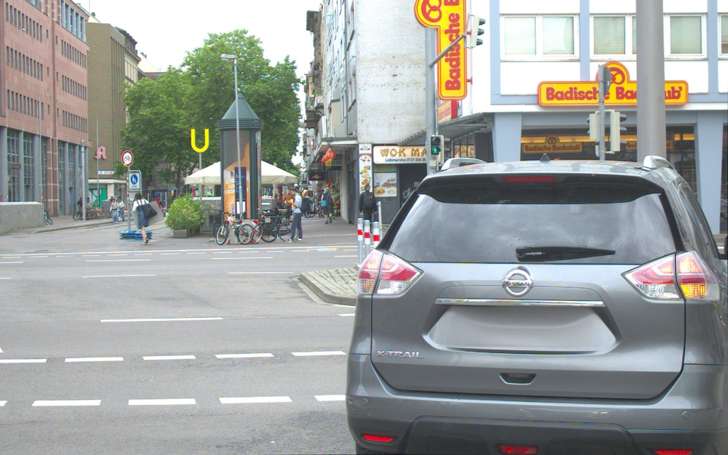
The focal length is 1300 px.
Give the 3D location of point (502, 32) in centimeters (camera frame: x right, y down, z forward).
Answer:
(416, -562, 3848)

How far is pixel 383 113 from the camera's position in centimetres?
5272

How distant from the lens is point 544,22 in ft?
127

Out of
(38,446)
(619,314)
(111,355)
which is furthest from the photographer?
(111,355)

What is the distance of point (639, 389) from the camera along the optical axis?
207 inches

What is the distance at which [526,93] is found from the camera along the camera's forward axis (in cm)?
3858

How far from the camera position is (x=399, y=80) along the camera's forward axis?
5275 centimetres

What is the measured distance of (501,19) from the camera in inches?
1515

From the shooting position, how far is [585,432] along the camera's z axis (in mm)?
5245

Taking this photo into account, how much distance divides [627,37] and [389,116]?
15.5 m

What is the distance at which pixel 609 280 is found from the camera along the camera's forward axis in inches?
208

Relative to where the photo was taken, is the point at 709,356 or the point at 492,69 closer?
the point at 709,356

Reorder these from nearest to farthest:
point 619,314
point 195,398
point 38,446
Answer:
point 619,314 < point 38,446 < point 195,398

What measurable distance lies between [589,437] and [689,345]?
1.81 feet

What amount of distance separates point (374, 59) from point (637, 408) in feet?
157

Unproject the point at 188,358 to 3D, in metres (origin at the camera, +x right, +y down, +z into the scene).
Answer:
(-1.66, 1.29, 12.45)

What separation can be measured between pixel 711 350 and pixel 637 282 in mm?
403

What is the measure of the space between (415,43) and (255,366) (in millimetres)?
42083

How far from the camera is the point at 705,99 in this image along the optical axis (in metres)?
38.8

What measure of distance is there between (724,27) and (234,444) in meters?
33.6

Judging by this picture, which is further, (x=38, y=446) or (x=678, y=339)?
(x=38, y=446)

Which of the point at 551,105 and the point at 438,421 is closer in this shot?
the point at 438,421

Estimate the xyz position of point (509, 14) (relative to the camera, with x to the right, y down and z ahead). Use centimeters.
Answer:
(439, -613, 3846)
